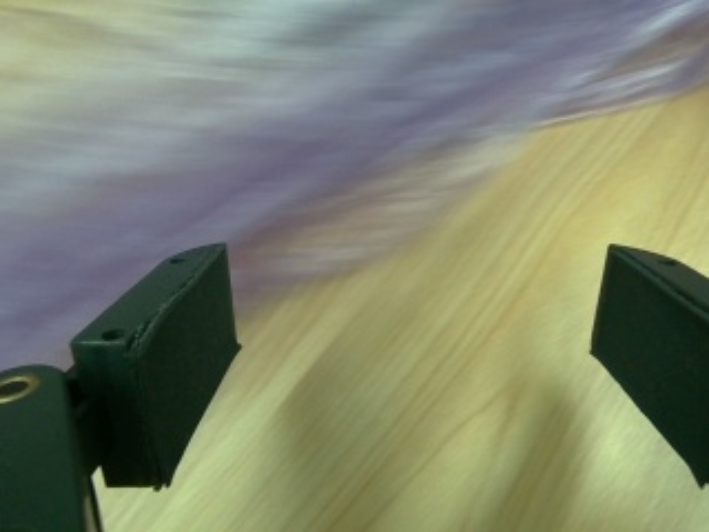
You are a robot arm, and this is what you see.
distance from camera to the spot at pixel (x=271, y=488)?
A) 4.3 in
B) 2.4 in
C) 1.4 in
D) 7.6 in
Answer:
A)
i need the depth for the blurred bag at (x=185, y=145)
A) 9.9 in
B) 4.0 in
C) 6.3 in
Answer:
C)
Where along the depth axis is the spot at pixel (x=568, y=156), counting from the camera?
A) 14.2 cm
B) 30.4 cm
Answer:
A)
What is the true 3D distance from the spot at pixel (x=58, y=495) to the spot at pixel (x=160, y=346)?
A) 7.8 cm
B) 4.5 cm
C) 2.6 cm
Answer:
C)
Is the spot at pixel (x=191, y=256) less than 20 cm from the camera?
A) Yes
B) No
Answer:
A)
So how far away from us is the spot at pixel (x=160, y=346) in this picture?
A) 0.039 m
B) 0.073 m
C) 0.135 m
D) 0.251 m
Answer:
B)
